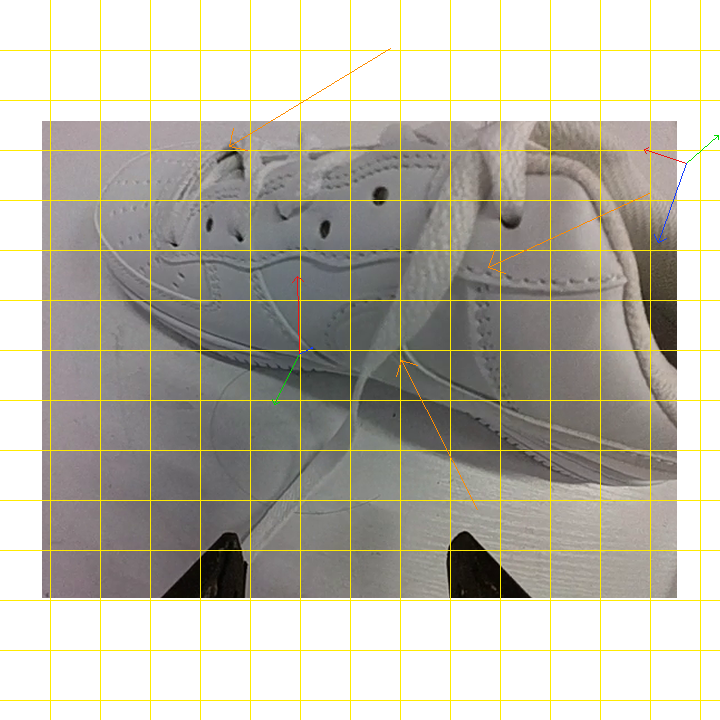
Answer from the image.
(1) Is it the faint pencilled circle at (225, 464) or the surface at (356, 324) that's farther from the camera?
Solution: The faint pencilled circle at (225, 464).
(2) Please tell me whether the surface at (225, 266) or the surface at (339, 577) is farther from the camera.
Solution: The surface at (339, 577).
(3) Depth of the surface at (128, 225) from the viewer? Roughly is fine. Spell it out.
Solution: Five inches.
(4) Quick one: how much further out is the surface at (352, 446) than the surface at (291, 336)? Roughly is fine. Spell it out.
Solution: Two inches.
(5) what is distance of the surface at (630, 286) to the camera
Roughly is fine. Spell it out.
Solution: Two inches.
